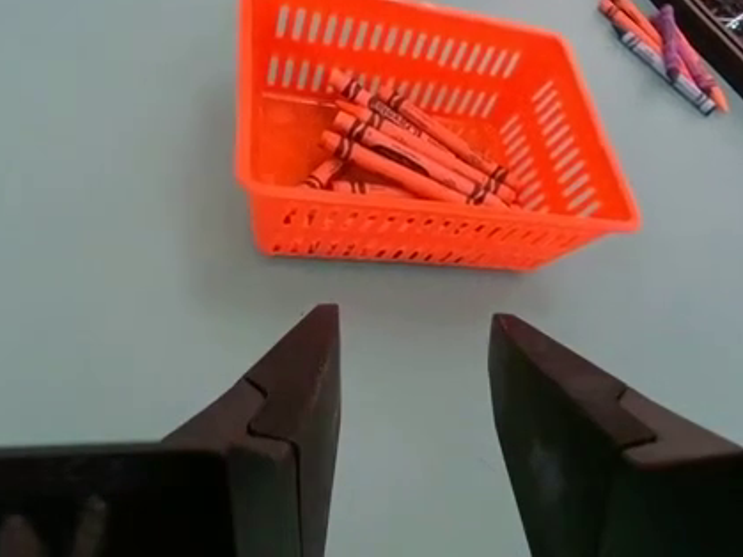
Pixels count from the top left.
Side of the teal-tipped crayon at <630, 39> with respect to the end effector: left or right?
right
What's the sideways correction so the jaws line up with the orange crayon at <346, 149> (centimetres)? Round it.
2 centimeters left
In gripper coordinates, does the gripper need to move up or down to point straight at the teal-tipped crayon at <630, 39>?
up
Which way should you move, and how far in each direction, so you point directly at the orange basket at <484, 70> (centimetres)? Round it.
5 centimeters right / 3 centimeters up
